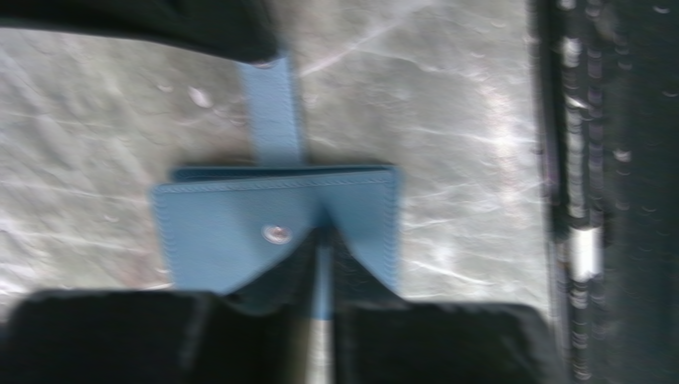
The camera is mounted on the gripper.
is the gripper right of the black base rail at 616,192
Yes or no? no
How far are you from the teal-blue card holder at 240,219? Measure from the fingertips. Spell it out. four centimetres
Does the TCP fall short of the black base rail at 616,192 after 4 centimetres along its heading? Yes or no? no
